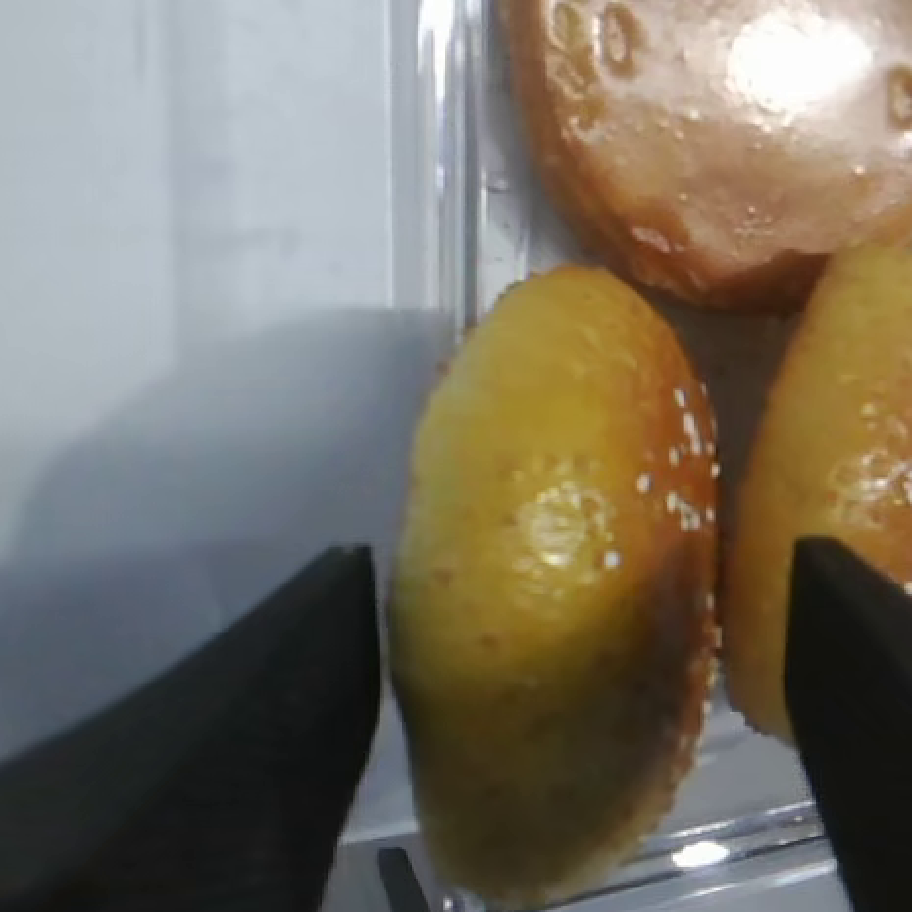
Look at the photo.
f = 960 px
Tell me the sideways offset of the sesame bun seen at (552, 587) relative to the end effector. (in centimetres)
left by 0.4
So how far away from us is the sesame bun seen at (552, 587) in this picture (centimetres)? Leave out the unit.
10.7
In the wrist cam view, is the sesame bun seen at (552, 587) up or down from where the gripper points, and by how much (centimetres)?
up by 1.5
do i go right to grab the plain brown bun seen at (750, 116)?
yes
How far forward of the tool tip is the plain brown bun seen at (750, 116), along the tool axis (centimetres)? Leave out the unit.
7.8
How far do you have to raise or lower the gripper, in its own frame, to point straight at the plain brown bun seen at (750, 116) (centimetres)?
up by 5.9
